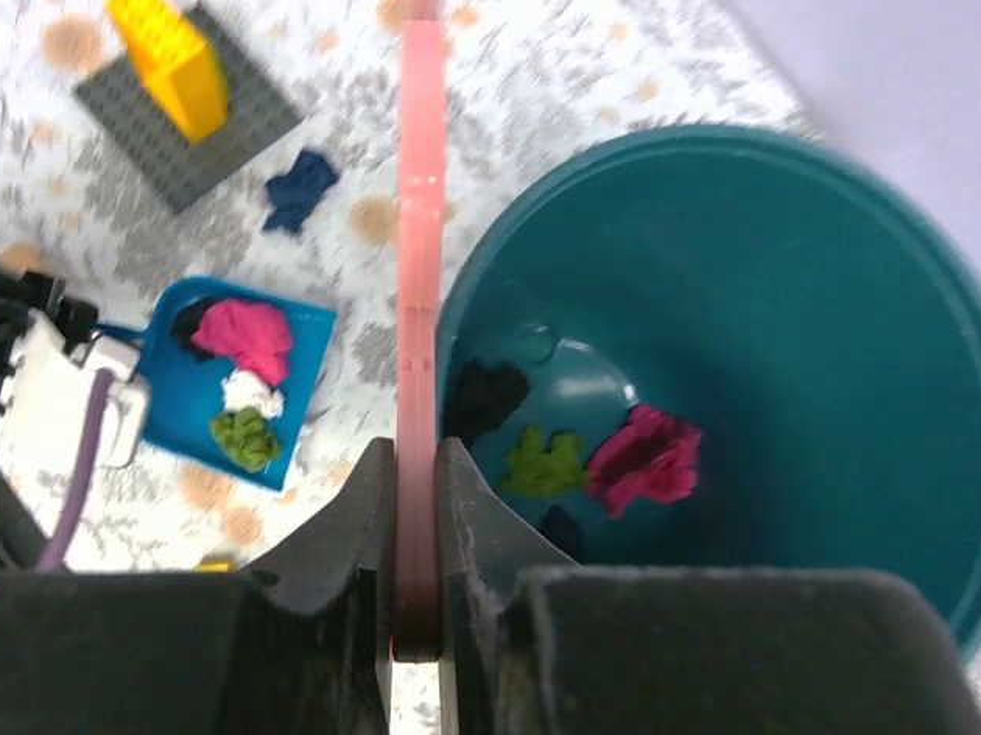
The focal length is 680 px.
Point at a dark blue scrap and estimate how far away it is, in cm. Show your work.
Pixel: (296, 189)
Opposite edges: (268, 229), (321, 154)
Apparent size = sqrt((321 - 268)**2 + (229 - 154)**2) = 92 px
Physical size ~ 7.0 cm
Distance = focal length * physical size / apparent size = 680 * 7.0 / 92 = 51.7 cm
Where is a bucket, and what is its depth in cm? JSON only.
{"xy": [709, 279], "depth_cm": 38.5}
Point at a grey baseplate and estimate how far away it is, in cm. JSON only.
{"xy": [182, 167], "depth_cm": 51.7}
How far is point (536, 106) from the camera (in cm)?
56.1
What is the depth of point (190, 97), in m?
0.466
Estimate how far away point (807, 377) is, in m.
0.371
